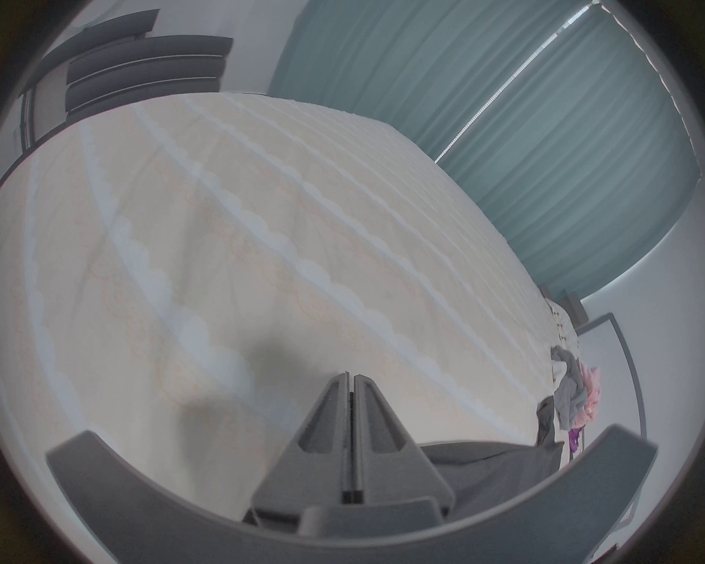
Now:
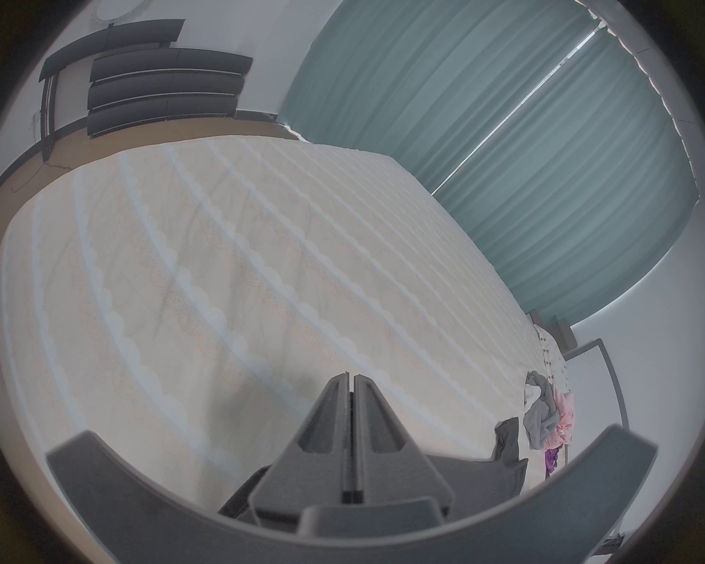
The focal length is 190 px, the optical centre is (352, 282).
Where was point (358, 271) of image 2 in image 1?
[378, 222]
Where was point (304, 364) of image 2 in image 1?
[312, 359]
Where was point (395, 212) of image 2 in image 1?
[405, 169]
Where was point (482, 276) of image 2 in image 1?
[498, 245]
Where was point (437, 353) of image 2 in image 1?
[481, 326]
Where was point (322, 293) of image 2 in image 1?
[332, 246]
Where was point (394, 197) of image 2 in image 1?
[400, 157]
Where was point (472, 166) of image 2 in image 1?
[475, 133]
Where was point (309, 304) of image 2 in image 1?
[313, 261]
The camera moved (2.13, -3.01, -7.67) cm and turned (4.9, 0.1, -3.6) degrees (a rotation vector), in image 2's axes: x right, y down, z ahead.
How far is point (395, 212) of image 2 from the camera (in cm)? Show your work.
Match in image 1: (405, 169)
Lens distortion: too large to triangulate
Estimated depth: about 49.4 cm
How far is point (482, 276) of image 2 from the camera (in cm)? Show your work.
Match in image 1: (498, 245)
Lens distortion: too large to triangulate
Estimated depth: about 69.3 cm
